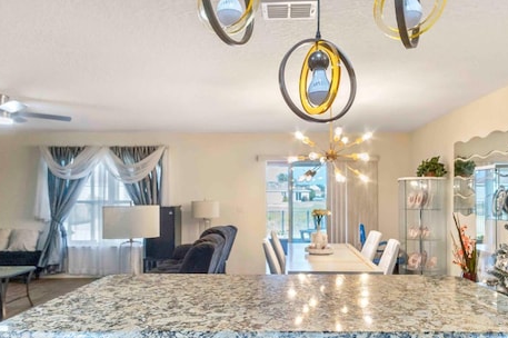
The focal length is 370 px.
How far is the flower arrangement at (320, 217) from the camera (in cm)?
427.3
